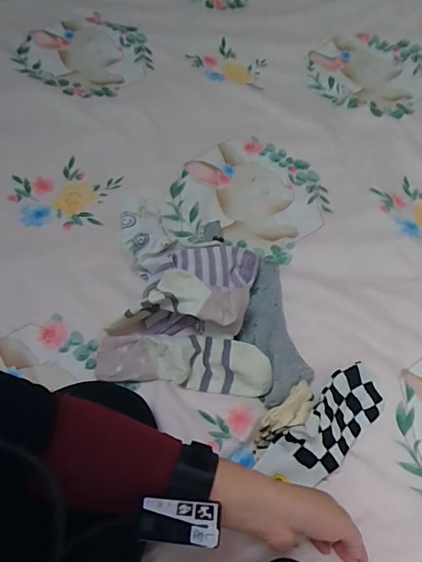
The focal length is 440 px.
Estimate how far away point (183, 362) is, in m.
0.552
